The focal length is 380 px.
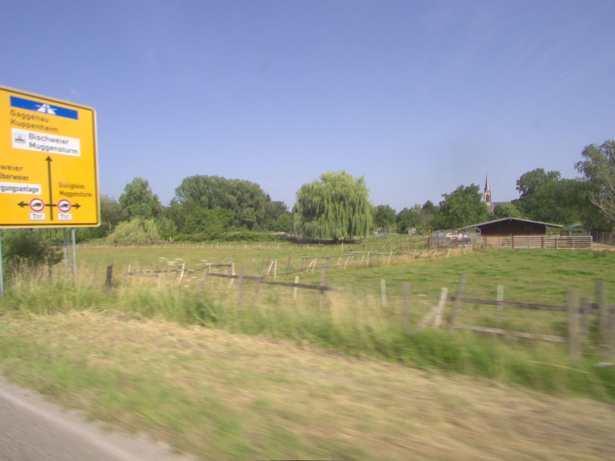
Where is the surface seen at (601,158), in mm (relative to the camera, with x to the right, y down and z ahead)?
(40852, -9541, 53748)

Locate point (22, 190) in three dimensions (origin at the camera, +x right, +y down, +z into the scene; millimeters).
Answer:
(-7357, -987, 9571)

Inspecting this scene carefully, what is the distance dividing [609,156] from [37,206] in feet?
222

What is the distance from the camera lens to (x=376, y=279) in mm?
24065

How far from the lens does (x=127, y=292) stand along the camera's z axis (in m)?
8.72

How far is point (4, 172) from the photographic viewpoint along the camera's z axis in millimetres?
9226

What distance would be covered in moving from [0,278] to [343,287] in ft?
47.7

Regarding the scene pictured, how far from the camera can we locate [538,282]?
2234 centimetres

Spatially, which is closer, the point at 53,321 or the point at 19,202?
the point at 53,321

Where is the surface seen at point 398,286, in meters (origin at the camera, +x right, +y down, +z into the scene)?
(5.06, 2.96, 21.04)

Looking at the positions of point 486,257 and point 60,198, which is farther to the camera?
point 486,257

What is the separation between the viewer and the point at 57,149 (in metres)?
10.3

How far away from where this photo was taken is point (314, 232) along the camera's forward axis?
67.9 meters

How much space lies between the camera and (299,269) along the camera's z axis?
29.9 meters

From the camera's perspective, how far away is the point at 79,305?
849 centimetres

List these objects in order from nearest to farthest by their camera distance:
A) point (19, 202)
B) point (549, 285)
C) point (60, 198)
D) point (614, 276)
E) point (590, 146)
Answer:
point (19, 202)
point (60, 198)
point (549, 285)
point (614, 276)
point (590, 146)

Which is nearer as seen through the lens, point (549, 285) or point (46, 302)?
point (46, 302)

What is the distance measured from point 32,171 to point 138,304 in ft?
15.6

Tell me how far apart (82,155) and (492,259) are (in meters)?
37.9

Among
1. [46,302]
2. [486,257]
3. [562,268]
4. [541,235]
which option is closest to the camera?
[46,302]

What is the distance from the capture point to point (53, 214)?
1018 cm

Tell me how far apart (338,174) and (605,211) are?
3931cm

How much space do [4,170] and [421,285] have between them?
18.9 m
